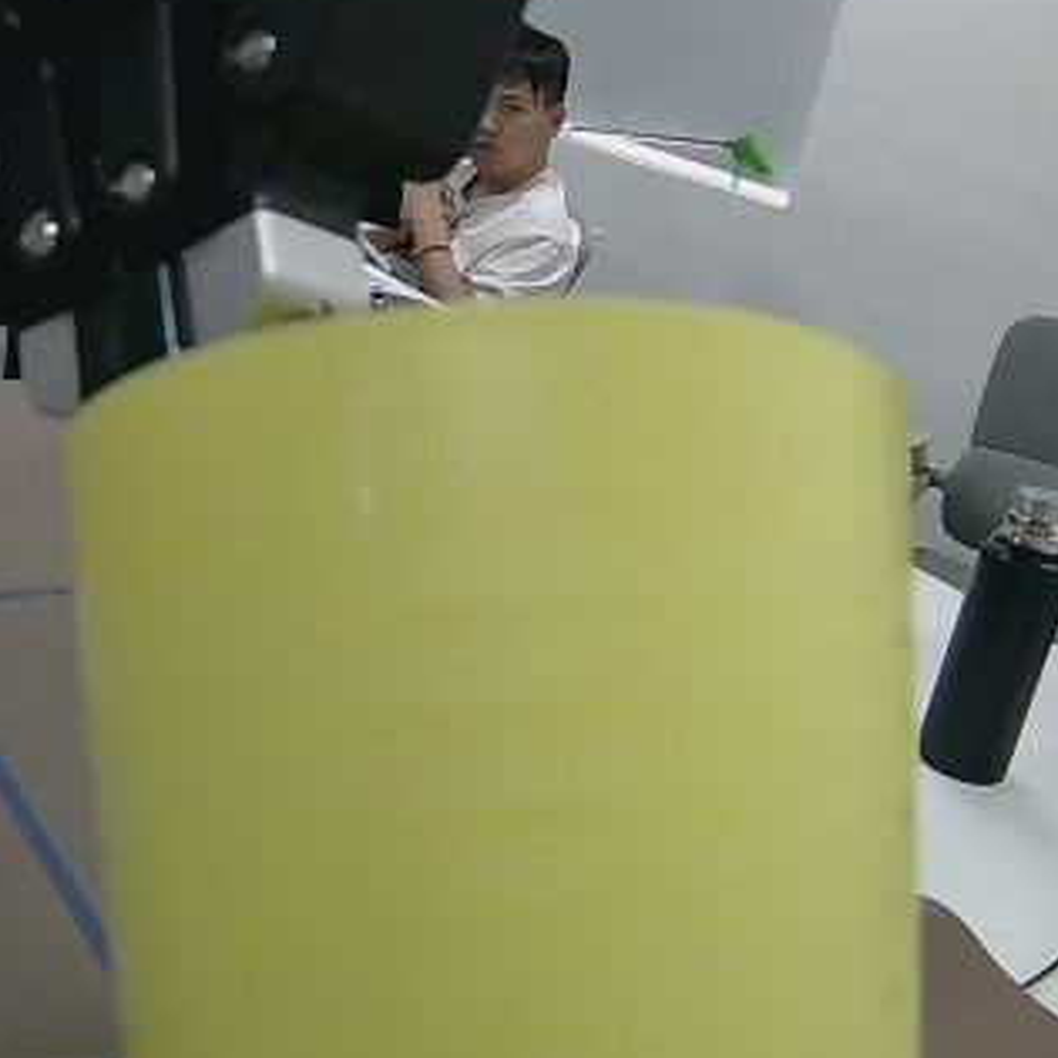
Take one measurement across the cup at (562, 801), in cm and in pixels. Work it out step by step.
True size ≈ 7.7 cm
Edge pixels: (99, 815), (914, 791)
Apparent size = √((914 - 99)² + (815 - 791)²) = 815 px
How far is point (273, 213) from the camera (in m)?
0.183
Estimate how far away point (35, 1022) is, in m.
0.596
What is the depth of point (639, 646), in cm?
13.0
